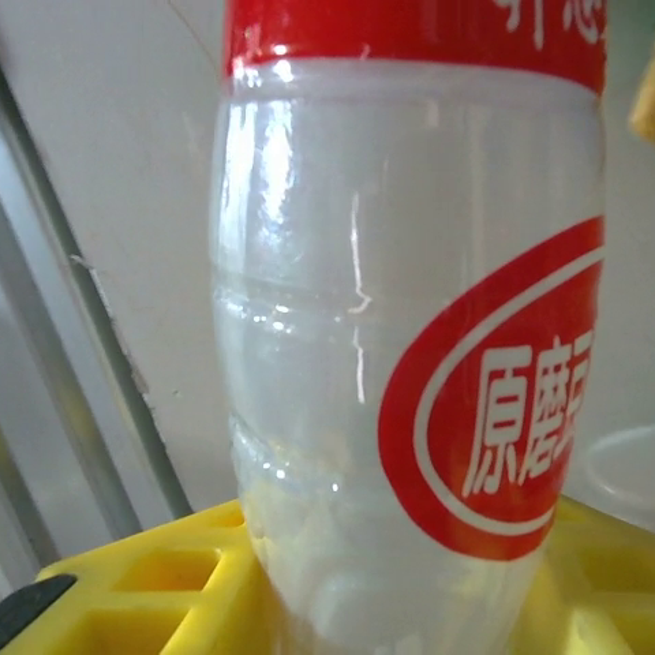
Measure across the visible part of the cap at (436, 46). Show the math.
Real span ~ 4.0 cm
Opposite edges: (225, 46), (603, 46)
Span in the image = 603 - 225 = 378 px
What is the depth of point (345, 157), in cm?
5.0
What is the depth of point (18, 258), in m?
0.147
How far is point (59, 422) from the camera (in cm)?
15.6
